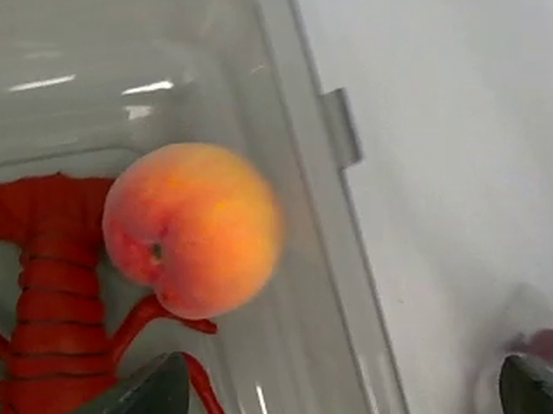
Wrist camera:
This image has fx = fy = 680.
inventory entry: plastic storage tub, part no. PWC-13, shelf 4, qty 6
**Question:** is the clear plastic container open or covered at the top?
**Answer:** it looks open at the top.

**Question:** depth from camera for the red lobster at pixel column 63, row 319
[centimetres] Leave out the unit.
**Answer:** 30.9

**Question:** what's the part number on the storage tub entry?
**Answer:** PWC-13

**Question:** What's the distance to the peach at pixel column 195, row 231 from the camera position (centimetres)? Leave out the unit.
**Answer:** 29.0

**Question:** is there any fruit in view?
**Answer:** yes, there's a fruit in view.

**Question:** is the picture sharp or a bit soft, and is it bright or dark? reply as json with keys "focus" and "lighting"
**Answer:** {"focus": "a bit soft", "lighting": "bright"}

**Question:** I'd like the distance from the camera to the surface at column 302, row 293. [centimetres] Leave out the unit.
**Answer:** 33.6

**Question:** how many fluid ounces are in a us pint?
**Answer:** 16 fluid ounces

